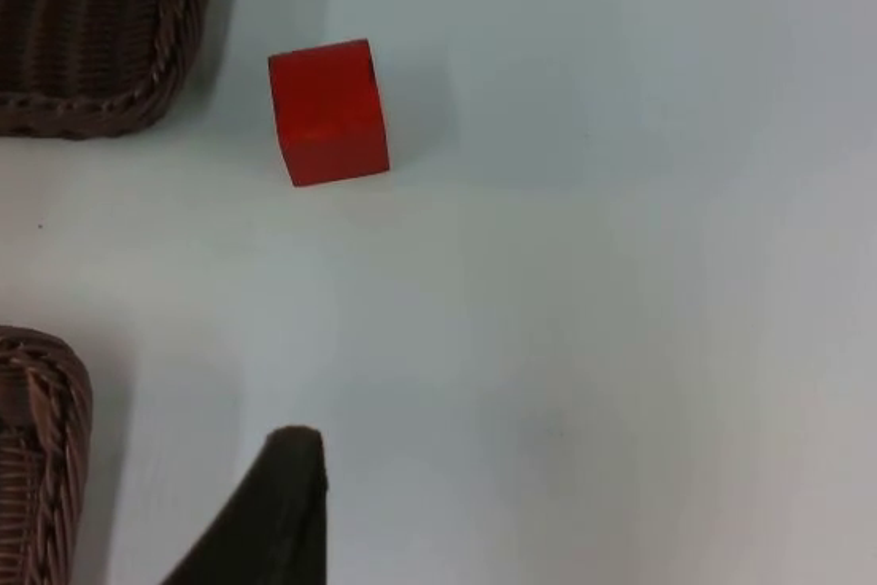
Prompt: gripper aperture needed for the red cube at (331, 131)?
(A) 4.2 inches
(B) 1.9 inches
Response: (B)

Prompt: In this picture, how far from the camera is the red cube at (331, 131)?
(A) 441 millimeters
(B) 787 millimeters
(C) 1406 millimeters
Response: (A)

